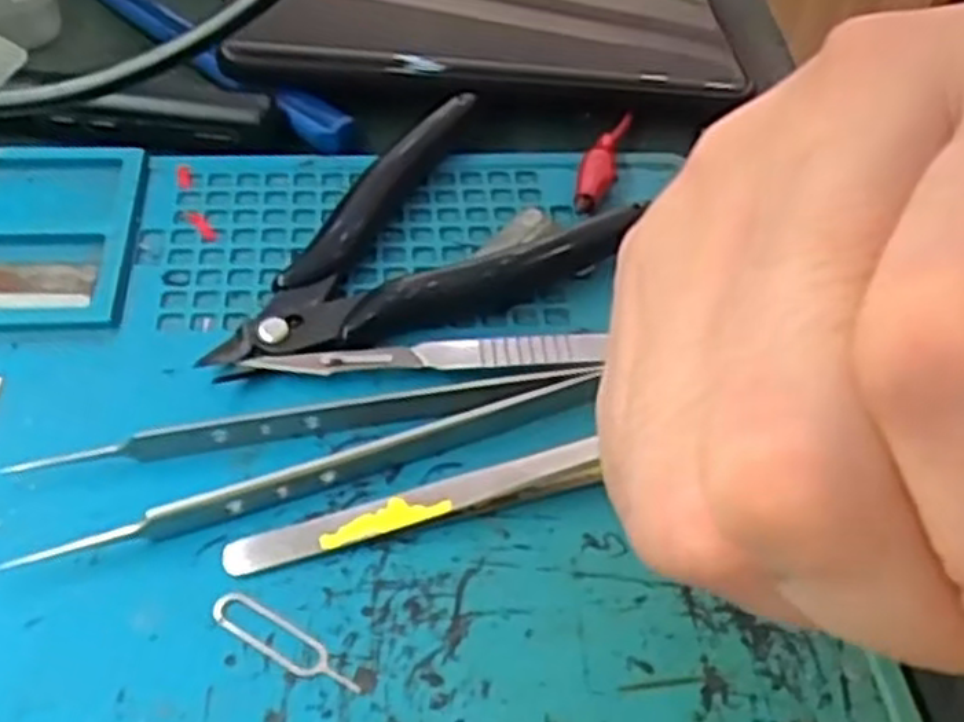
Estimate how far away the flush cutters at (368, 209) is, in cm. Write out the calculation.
Endpoints: (474, 95), (203, 366)
Physical span ~ 9.7 cm
Span in the image = sqrt((474 - 203)**2 + (366 - 95)**2) = 383 px
Focal length ~ 980 px
Distance = focal length * physical span / span in the image = 980 * 9.7 / 383 = 24.8 cm
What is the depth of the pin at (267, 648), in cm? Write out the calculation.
Endpoints: (216, 600), (360, 693)
Physical span ~ 3.2 cm
Span in the image = sqrt((360 - 216)**2 + (693 - 600)**2) = 171 px
Distance = focal length * physical span / span in the image = 980 * 3.2 / 171 = 18.3 cm
